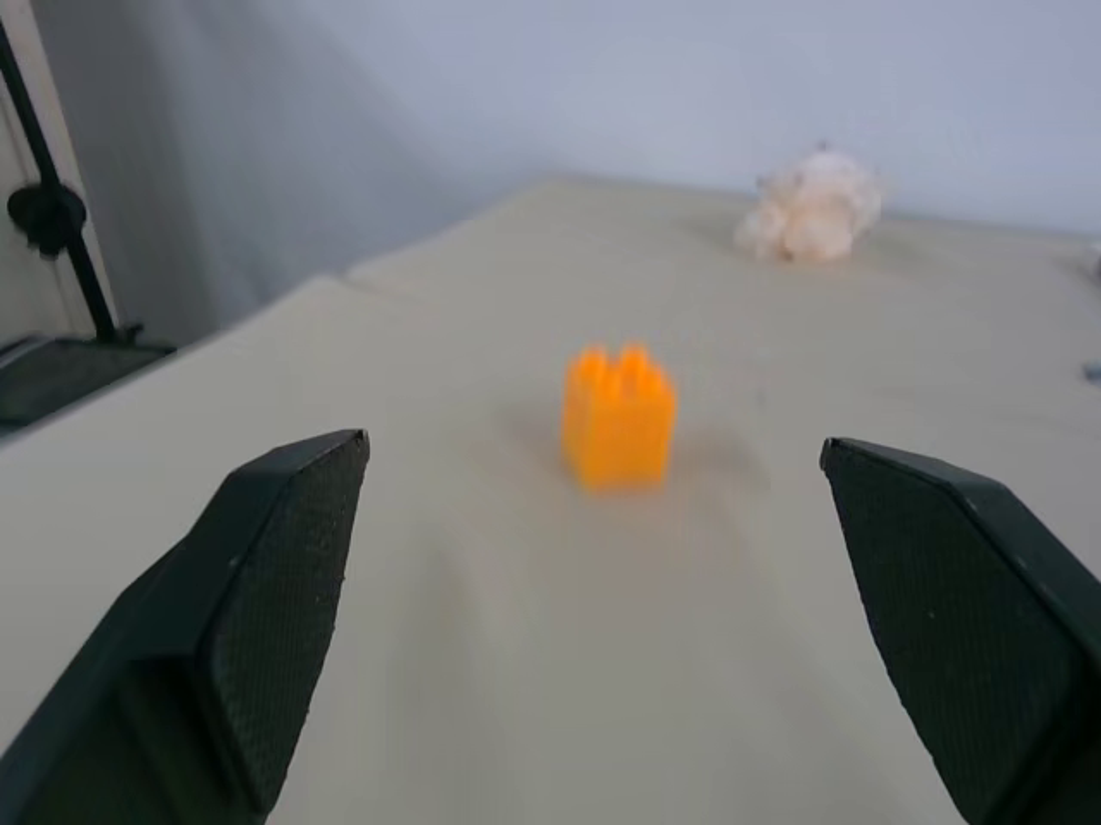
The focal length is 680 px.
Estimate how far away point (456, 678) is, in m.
0.152
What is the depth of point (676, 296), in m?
0.409
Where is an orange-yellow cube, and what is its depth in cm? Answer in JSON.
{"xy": [616, 418], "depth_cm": 22.6}
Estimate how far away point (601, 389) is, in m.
0.231
